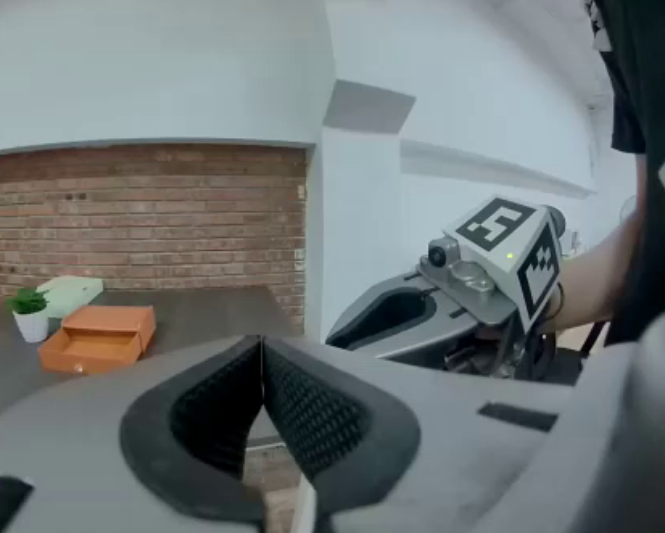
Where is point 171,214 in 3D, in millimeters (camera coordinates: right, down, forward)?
(-706, -213, 903)

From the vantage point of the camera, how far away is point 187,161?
2.879ft

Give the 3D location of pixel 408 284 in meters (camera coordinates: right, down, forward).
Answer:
(0.071, 0.017, 0.237)

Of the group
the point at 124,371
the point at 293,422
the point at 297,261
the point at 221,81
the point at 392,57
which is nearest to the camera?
the point at 124,371

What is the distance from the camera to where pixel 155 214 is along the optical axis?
0.869m

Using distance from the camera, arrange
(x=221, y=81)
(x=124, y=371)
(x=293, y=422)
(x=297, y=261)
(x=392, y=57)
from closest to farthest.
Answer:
1. (x=124, y=371)
2. (x=293, y=422)
3. (x=221, y=81)
4. (x=392, y=57)
5. (x=297, y=261)

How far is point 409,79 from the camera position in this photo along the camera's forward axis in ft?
2.948

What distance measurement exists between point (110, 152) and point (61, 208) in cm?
36.5

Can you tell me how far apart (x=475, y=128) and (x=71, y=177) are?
2.292 meters

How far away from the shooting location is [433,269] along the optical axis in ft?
0.748

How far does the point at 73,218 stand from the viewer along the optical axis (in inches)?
26.90

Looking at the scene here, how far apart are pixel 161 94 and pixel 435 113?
1.407 m

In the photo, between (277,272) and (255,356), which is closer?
(255,356)

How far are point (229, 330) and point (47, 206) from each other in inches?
41.56

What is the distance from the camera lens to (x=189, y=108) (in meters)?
0.710

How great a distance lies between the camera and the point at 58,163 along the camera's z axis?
22.91 inches

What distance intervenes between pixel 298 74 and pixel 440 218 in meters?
1.174

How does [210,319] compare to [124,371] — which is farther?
[210,319]

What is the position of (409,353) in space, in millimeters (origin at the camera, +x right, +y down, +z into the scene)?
(55, 60, 174)

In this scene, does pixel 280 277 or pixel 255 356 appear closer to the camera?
pixel 255 356

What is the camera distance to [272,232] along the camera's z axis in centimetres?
114.0

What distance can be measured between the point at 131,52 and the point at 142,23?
0.163 m

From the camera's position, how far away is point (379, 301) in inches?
8.93
